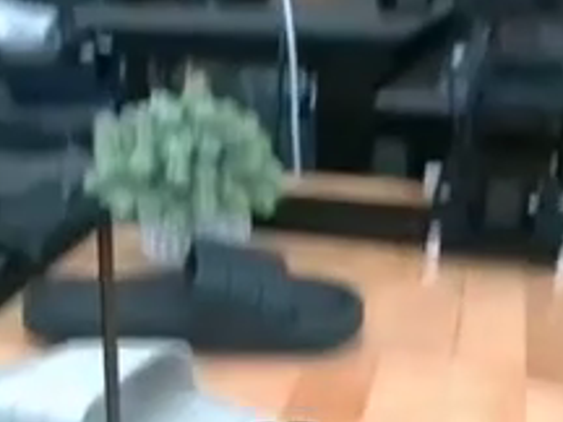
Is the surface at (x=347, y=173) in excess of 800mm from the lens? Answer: Yep.
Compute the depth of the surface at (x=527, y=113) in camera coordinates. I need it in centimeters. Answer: The camera is separated from the surface at (x=527, y=113) by 71.4cm.
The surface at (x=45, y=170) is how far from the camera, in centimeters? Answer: Seen from the camera, the surface at (x=45, y=170) lies at a depth of 376.7cm.
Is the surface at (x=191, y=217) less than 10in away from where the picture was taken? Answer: Nope.
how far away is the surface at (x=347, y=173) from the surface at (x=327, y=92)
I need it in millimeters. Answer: The straight-line distance between the surface at (x=327, y=92) and the surface at (x=347, y=173) is 110mm.
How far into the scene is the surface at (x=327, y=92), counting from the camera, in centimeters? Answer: From the viewpoint of this photo, the surface at (x=327, y=92) is 113.1cm away.
